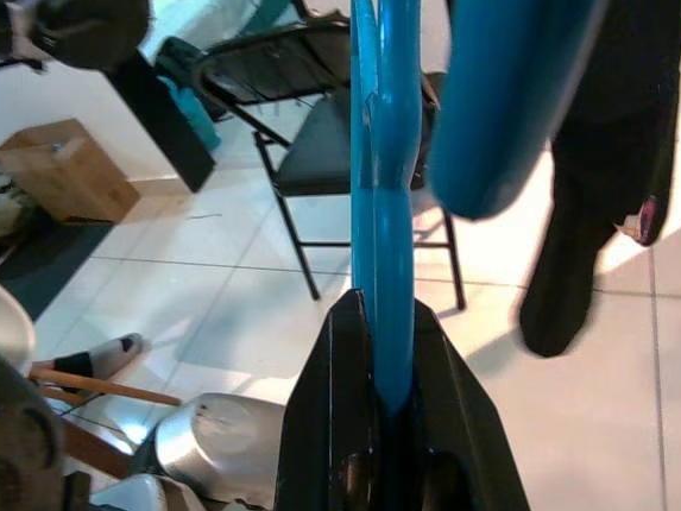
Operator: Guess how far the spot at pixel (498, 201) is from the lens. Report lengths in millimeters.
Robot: 75
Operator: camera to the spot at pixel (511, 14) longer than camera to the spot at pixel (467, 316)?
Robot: No.
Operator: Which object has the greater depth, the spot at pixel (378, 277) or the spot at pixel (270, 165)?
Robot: spot at pixel (270, 165)
